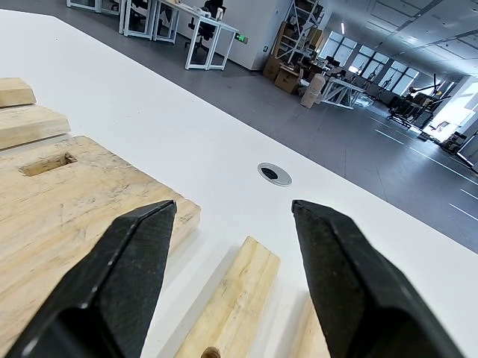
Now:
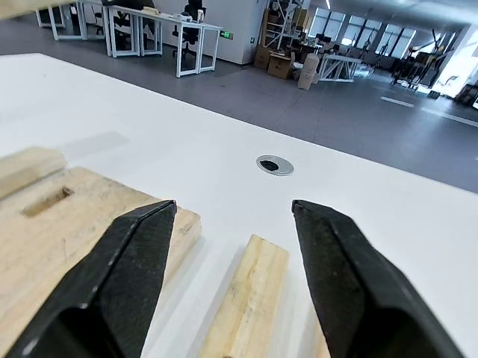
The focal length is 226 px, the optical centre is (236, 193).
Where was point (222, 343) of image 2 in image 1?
[209, 334]
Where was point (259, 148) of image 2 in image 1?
[260, 155]
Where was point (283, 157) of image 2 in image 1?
[283, 168]
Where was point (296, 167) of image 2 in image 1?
[294, 180]
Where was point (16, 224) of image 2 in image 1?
[12, 182]
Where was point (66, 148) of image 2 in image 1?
[69, 114]
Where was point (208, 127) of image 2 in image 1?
[215, 123]
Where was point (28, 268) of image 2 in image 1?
[21, 228]
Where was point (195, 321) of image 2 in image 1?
[181, 310]
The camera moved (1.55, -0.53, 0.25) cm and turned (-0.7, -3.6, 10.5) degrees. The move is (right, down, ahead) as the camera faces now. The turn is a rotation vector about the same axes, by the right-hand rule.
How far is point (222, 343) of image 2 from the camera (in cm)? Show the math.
Same point in image 1: (209, 334)
Lens distortion: small
Corrected for the turn = (209, 334) rotated by (0.7, 3.6, -10.5) degrees = (249, 331)
Disparity in x = 249 - 222 = 27 px
Pixels from centre = 249 - 236 = 13 px
Depth = (focal length * move right - pixels from centre * move ahead) / disparity = (226 * 1.55 - 13 * 0.25) / 27 = (350.3 - 3.25) / 27 = 347.05 / 27 = 12.9 cm
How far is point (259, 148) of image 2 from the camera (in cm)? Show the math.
Same point in image 1: (260, 155)
Lens distortion: small
Corrected for the turn = (260, 155) rotated by (0.7, 3.6, -10.5) degrees = (267, 147)
Disparity in x = 267 - 259 = 8 px, too small to triangulate
Depth ≈ 38.4 cm
